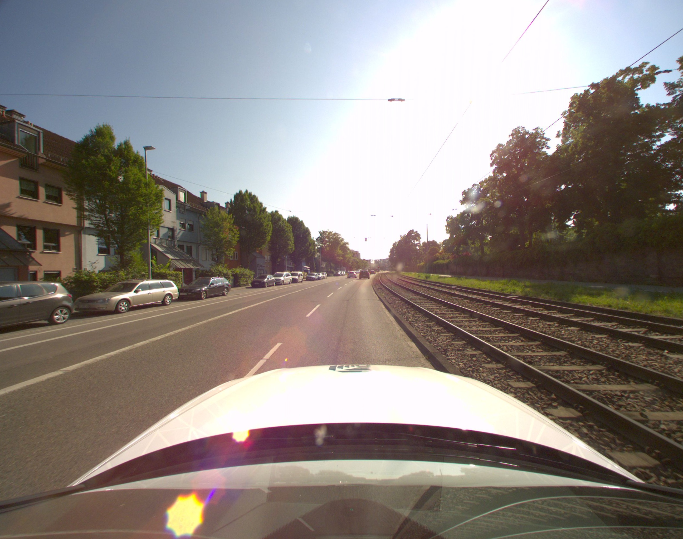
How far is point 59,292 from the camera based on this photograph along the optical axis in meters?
9.37

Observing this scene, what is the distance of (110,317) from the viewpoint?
36.2 feet

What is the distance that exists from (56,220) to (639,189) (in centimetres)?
3885

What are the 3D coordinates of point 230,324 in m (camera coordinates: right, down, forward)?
(-3.35, 1.62, 7.40)

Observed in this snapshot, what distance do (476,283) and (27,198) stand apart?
95.3ft

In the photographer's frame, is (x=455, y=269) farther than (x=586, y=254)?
Yes

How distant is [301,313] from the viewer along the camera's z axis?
904 cm

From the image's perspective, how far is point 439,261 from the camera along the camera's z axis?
52.8m

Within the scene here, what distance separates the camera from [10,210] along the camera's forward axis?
14300mm

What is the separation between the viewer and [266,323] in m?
7.54

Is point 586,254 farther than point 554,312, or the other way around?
point 586,254

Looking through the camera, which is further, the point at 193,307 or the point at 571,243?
the point at 571,243

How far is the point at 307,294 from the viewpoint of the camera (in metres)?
16.2

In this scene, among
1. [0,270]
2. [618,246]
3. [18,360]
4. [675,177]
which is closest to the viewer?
[18,360]

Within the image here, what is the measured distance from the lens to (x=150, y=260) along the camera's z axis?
802 inches

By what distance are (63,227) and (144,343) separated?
18610mm

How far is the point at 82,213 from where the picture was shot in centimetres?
1778

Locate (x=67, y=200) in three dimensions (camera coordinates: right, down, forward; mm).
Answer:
(-18492, -4420, 16965)

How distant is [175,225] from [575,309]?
1170 inches

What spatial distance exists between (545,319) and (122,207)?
21626 mm

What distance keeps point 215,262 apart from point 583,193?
33.7m

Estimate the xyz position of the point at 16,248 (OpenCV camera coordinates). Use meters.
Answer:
(-16.50, -0.98, 12.78)

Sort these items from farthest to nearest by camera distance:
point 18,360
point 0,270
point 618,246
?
point 618,246 > point 0,270 > point 18,360
